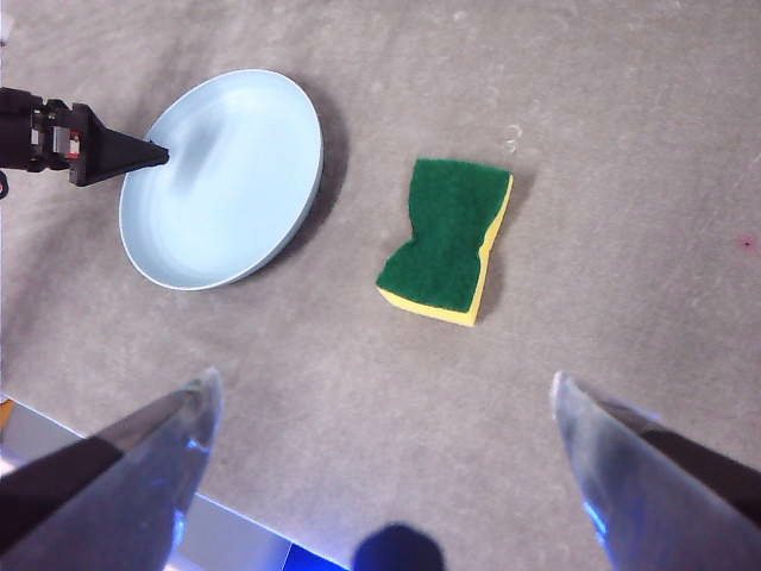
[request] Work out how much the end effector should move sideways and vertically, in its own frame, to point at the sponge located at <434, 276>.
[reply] right 2.9 cm, down 4.5 cm
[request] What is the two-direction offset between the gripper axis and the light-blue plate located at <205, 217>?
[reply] left 15.8 cm, down 4.1 cm
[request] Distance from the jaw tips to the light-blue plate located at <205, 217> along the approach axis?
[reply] 33.5 cm
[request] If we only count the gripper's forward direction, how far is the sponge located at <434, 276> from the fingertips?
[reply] 19.9 cm
